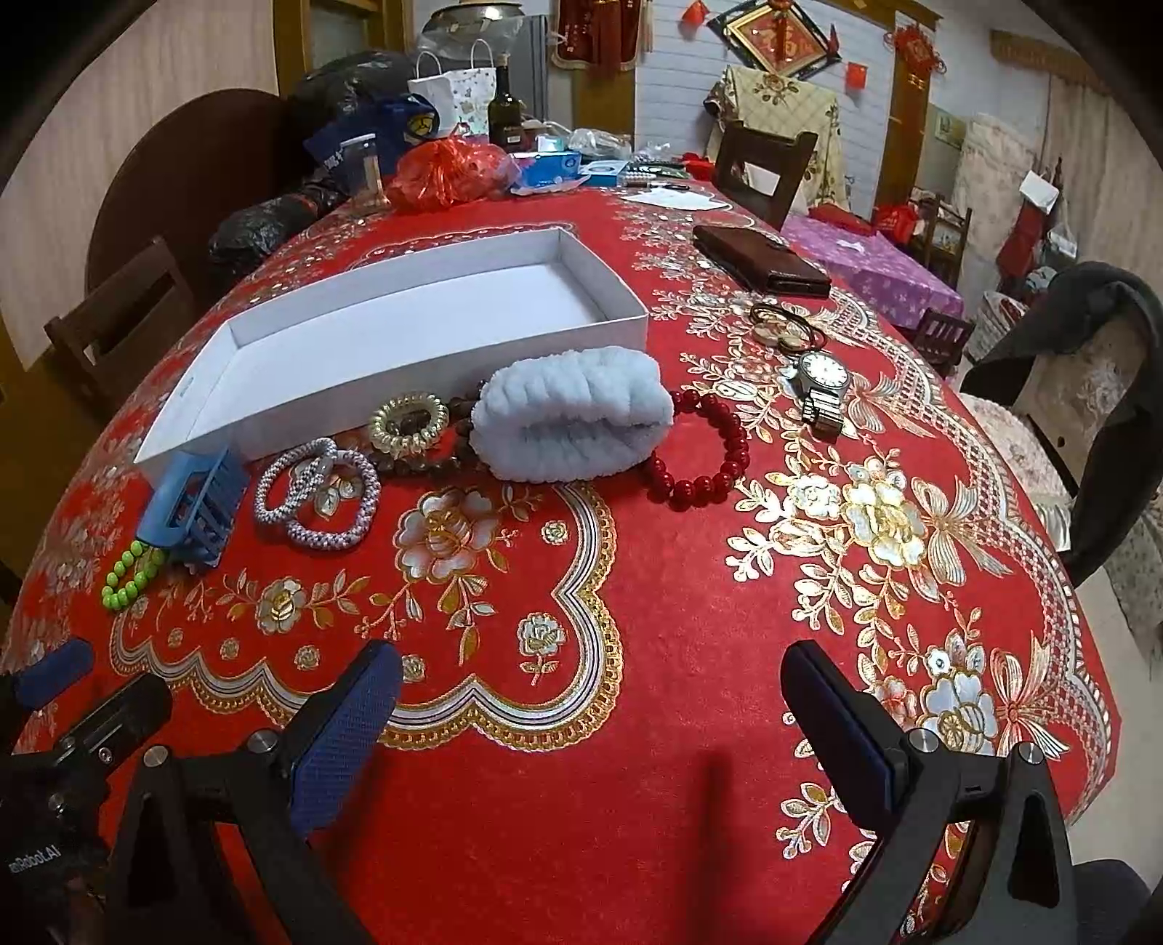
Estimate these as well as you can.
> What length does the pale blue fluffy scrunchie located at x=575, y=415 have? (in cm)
8 cm
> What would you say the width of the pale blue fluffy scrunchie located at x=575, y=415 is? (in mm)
53 mm
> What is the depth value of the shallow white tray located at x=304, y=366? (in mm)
273 mm
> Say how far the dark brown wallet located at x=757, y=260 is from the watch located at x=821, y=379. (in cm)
19 cm
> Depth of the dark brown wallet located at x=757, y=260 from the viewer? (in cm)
34 cm
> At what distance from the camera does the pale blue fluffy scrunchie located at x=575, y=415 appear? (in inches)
7 in
